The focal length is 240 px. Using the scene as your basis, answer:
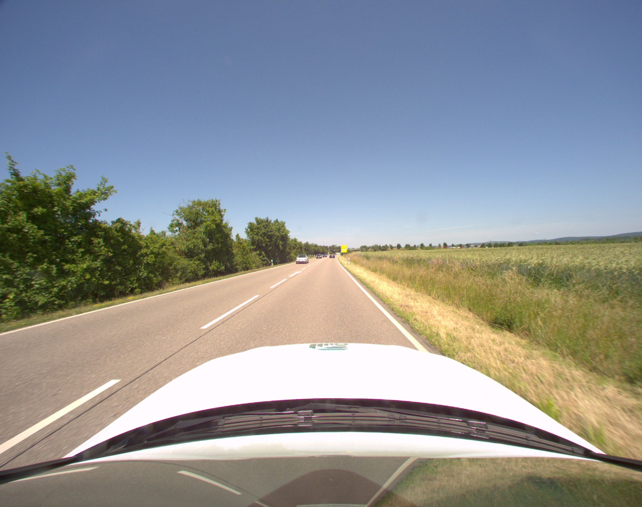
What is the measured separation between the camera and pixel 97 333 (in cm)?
478

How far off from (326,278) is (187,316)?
9.53m

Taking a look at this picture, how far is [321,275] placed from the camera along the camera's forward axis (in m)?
17.0

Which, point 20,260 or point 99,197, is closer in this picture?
point 20,260

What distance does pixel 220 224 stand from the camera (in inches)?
752

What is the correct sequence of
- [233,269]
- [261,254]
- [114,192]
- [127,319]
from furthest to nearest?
[261,254], [233,269], [114,192], [127,319]

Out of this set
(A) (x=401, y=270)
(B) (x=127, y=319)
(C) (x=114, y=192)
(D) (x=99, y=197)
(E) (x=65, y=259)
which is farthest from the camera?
(A) (x=401, y=270)

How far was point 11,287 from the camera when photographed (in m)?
6.96

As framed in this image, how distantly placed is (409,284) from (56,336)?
1168cm

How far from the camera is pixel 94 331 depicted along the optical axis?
4967 millimetres

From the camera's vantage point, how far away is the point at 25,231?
295 inches

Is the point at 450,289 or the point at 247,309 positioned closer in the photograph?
the point at 247,309

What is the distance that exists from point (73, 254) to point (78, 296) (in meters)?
1.56

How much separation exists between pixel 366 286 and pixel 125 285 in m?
10.6

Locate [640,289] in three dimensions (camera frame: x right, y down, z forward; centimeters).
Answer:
(665, 77, 506)

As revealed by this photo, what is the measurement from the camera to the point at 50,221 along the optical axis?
8.17 meters

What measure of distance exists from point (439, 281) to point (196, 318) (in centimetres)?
847

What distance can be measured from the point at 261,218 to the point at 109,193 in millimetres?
24438

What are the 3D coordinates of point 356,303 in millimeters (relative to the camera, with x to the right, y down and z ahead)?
(928, 1544, 7290)

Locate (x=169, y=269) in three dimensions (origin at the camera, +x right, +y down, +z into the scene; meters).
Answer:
(-9.22, 1.03, 14.15)

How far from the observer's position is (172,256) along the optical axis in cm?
1443

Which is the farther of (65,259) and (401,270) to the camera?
(401,270)

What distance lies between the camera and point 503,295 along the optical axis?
19.8 ft
